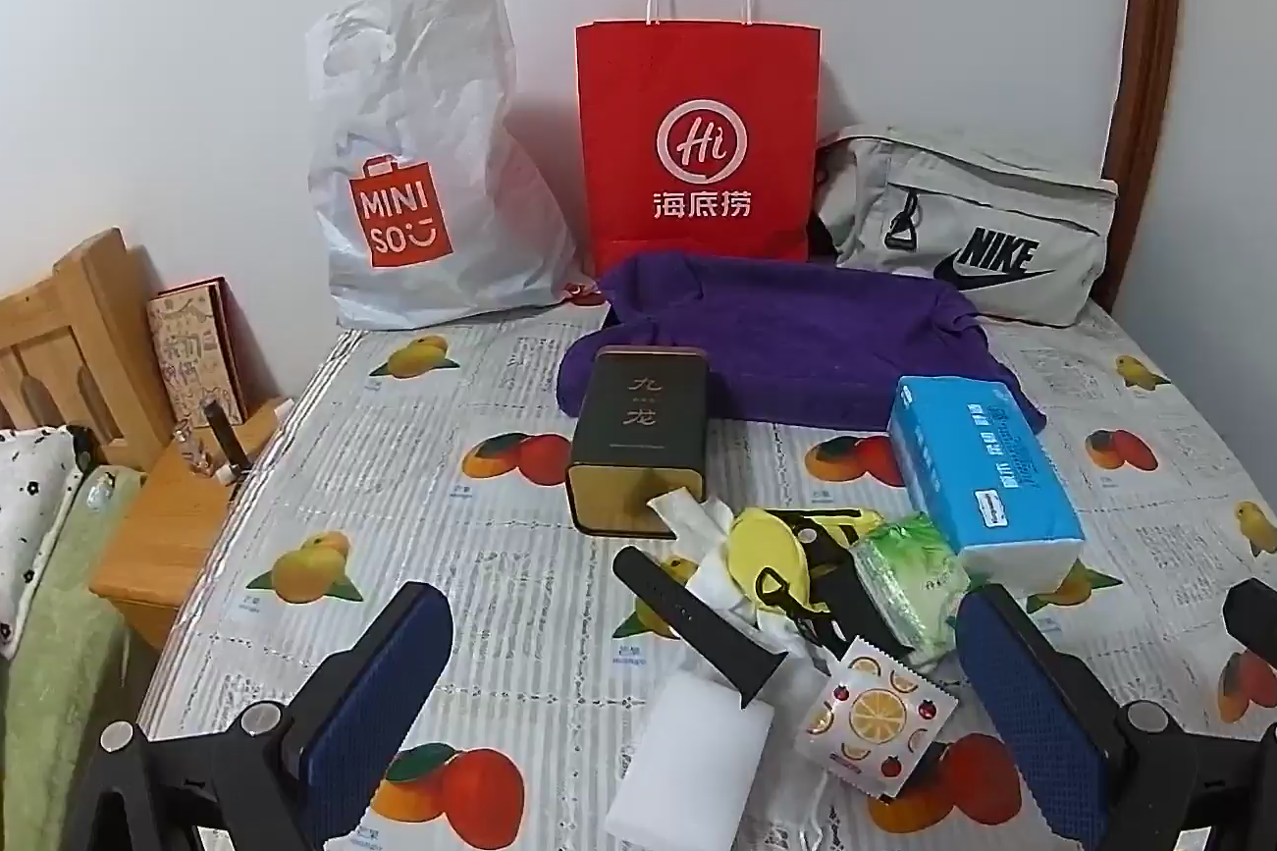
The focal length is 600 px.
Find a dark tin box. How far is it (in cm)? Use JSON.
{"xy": [638, 437], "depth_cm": 34.6}
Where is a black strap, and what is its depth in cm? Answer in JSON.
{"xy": [697, 622], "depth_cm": 29.1}
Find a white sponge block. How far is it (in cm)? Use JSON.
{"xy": [697, 761], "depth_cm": 22.5}
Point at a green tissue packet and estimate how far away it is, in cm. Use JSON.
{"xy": [912, 583], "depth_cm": 27.9}
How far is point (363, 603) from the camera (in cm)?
31.2
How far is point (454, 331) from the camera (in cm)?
54.9
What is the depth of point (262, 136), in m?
0.541
